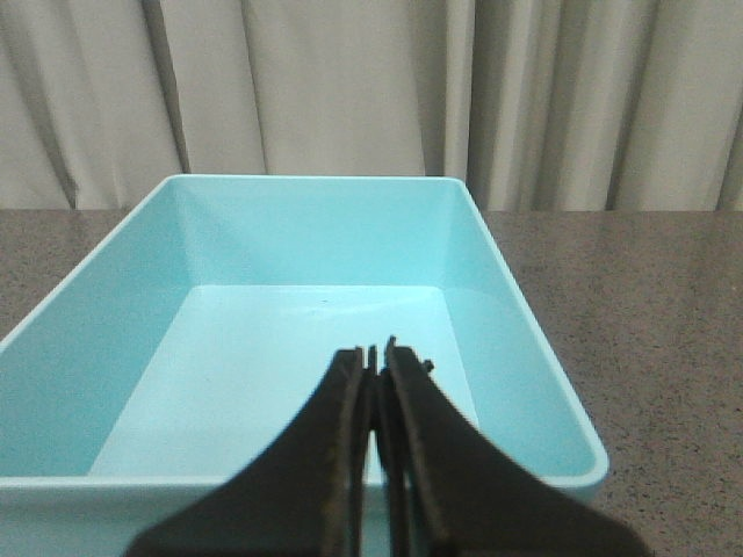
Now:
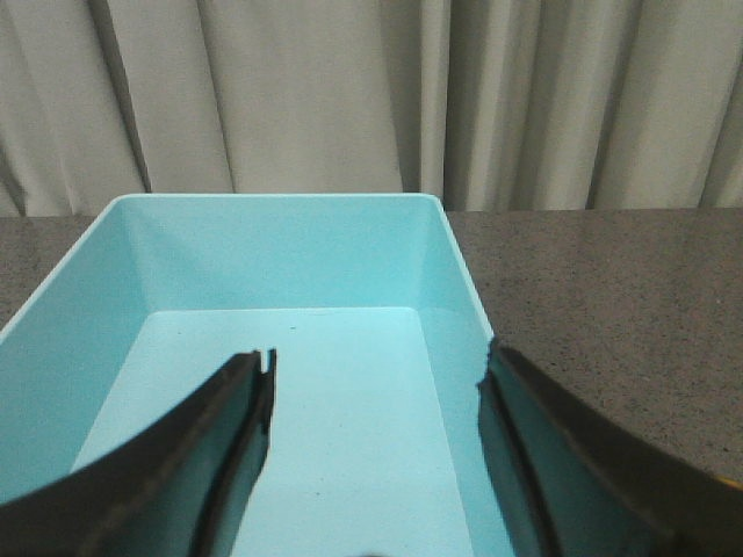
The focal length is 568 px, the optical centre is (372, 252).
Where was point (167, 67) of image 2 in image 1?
[213, 68]
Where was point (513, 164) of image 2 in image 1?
[534, 165]
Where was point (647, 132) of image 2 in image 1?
[664, 135]
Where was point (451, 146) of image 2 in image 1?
[474, 147]
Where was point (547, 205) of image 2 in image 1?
[567, 206]
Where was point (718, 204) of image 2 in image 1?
[735, 208]
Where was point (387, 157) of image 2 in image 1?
[413, 155]
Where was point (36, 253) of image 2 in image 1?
[87, 238]
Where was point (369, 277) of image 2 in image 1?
[397, 257]
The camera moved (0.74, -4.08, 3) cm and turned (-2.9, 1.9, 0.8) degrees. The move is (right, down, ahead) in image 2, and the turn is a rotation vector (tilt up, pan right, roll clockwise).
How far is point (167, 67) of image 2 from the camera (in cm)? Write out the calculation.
Same point in image 1: (213, 68)
Lens distortion: small
With the camera's turn undone = (213, 68) rotated by (2.9, -1.9, -0.8) degrees = (187, 36)
Disparity in y = 36 - 67 = -31 px
Pixels from centre = 36 - 252 = -216 px
Depth = (focal length · move down - pixels from centre · move ahead) / disparity = (568 · (-4.08) - (-216) · 3) / (-31) = (-2317.44 - (-648)) / (-31) = -1669.44 / (-31) = 53.9 cm
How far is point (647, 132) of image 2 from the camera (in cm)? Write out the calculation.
Same point in image 1: (664, 135)
Lens distortion: small
With the camera's turn undone = (664, 135) rotated by (2.9, -1.9, -0.8) degrees = (642, 103)
Disparity in y = 103 - 132 = -29 px
Pixels from centre = 103 - 252 = -149 px
Depth = (focal length · move down - pixels from centre · move ahead) / disparity = (568 · (-4.08) - (-149) · 3) / (-29) = (-2317.44 - (-447)) / (-29) = -1870.44 / (-29) = 64.5 cm
